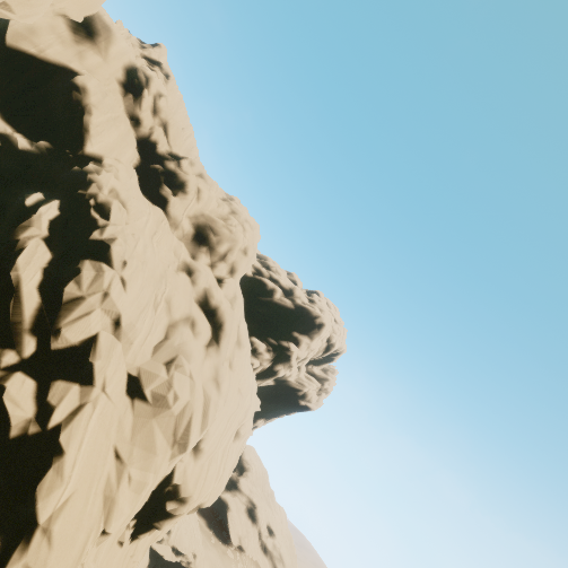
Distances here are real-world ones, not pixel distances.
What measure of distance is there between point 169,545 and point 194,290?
2094 inches

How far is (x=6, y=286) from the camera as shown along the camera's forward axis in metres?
14.5

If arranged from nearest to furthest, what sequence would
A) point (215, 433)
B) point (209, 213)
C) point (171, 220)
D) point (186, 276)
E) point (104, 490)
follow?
1. point (104, 490)
2. point (215, 433)
3. point (186, 276)
4. point (171, 220)
5. point (209, 213)

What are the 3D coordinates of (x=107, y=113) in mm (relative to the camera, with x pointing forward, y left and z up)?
(24634, 12467, 11900)

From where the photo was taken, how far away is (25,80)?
22296 mm

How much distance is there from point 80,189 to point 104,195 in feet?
4.18

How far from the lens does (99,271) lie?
670 inches

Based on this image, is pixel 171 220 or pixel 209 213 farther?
pixel 209 213

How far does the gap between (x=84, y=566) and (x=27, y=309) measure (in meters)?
10.2

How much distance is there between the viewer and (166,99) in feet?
105

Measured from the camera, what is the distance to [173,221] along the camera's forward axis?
27312 mm

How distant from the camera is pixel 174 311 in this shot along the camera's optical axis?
21.4 meters

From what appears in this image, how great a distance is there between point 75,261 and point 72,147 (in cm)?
1079

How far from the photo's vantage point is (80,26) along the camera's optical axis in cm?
2708

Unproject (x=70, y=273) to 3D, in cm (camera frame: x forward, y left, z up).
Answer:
(1608, 1003, 46)

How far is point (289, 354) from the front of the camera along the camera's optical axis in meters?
43.1

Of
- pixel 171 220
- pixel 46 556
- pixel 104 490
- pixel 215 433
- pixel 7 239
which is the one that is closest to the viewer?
pixel 46 556

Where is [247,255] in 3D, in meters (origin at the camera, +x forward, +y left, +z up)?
(31.96, 3.42, 2.46)

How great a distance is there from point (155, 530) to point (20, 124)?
25891 millimetres

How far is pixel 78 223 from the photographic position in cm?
1844

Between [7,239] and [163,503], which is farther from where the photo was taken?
[163,503]

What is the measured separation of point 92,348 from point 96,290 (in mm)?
2730

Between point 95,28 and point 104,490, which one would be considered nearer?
point 104,490
